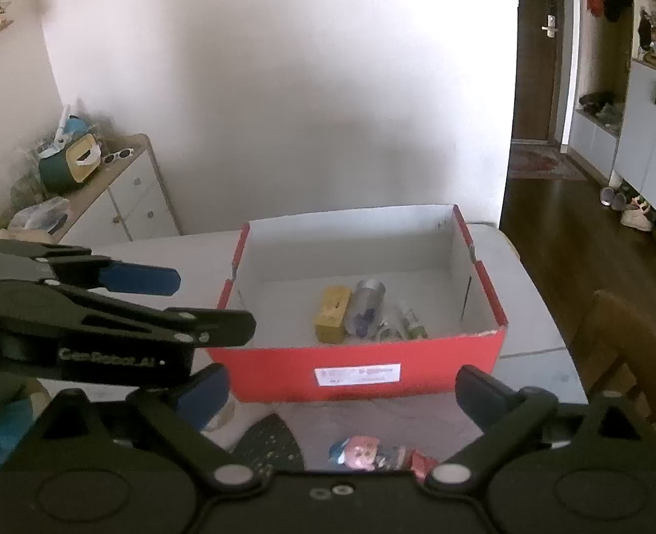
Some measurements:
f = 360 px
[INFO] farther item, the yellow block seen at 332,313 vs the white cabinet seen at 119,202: The white cabinet.
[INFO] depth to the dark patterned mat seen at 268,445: 35.5 cm.
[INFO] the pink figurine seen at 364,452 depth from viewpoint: 30.9 cm.
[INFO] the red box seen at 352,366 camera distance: 33.1 cm.
